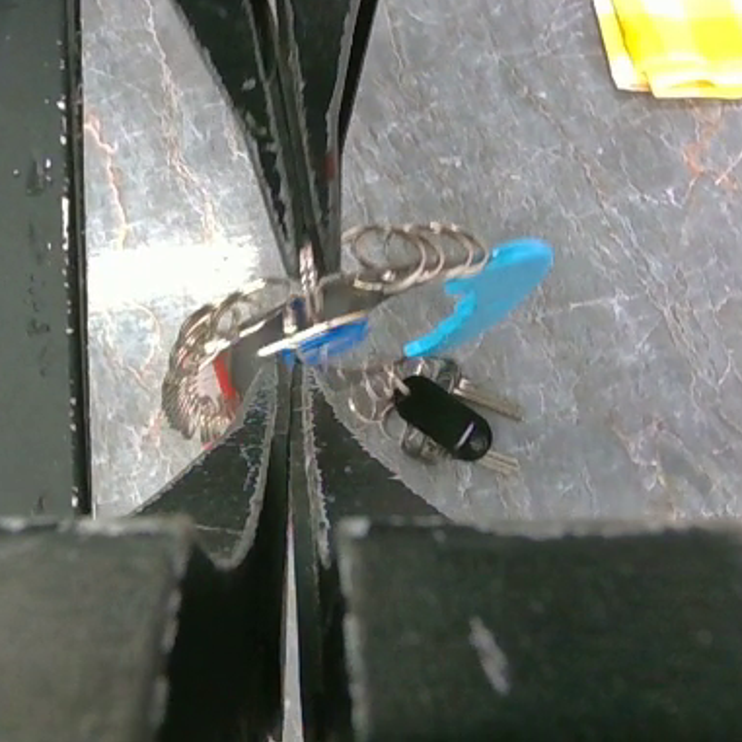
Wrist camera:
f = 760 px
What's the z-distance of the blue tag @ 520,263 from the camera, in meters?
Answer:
0.213 m
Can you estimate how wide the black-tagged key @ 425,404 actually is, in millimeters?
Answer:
20 mm
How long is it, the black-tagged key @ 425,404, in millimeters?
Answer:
47 mm
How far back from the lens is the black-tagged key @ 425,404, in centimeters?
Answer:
33.1 cm
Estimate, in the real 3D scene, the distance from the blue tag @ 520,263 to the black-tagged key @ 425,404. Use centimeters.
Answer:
13.2 cm
